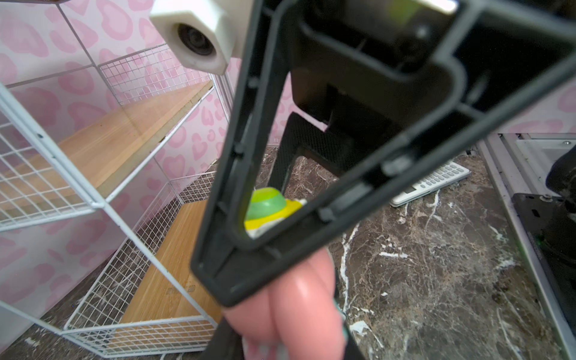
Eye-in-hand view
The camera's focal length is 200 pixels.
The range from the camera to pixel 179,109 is 24.8 centimetres.
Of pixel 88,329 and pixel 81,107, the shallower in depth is pixel 88,329.
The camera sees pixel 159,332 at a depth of 25.9 centimetres.
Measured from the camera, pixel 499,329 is 22.4 centimetres away.
